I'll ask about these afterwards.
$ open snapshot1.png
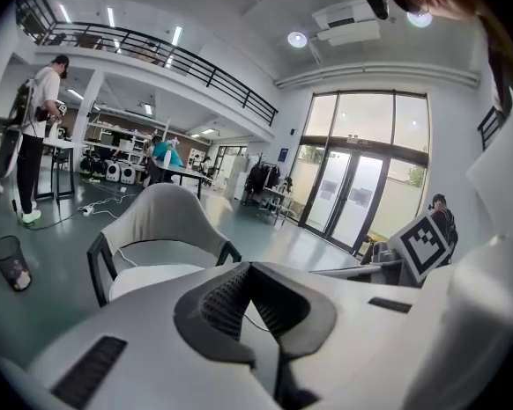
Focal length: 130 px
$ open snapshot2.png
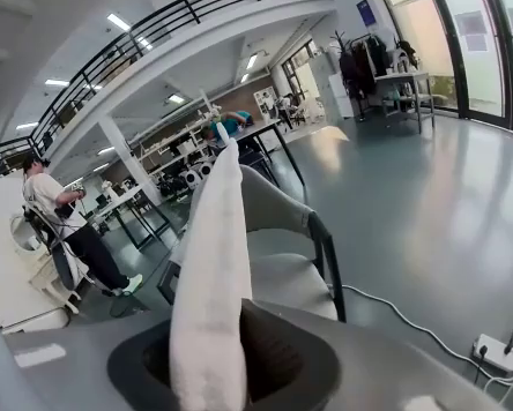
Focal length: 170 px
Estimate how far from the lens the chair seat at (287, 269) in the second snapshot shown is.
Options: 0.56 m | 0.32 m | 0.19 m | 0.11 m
0.56 m
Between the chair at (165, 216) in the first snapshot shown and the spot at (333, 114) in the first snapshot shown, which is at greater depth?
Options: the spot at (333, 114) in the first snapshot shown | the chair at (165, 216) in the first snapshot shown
the spot at (333, 114) in the first snapshot shown
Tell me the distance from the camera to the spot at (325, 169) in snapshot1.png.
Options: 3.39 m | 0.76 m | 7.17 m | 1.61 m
3.39 m
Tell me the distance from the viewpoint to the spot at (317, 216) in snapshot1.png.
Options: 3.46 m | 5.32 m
3.46 m
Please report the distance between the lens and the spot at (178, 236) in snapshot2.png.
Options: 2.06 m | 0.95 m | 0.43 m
2.06 m
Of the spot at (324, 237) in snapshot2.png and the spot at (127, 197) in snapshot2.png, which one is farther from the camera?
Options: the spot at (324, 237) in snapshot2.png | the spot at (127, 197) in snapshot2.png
the spot at (127, 197) in snapshot2.png
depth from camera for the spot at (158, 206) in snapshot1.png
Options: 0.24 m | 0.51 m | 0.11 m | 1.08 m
0.51 m
